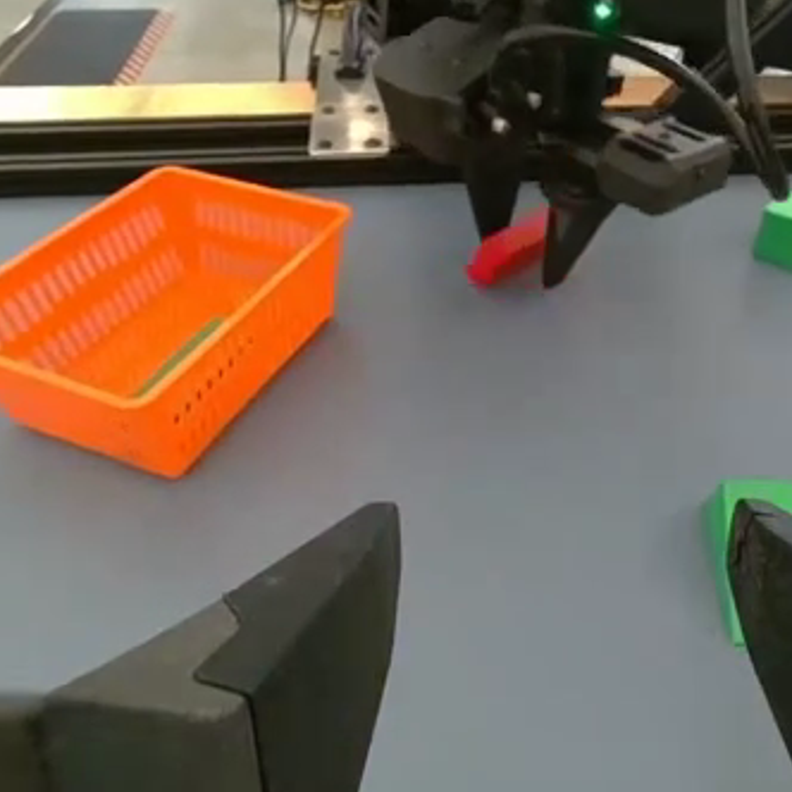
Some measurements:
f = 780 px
A snug case is made for the orange basket at <139, 323> and another for the green block at <790, 230>. Which case should the gripper reach for to store the orange basket at <139, 323>, the bigger box or the smaller box?
the bigger box
Would the green block at <790, 230> overhang the gripper more than the orange basket at <139, 323> does?
no
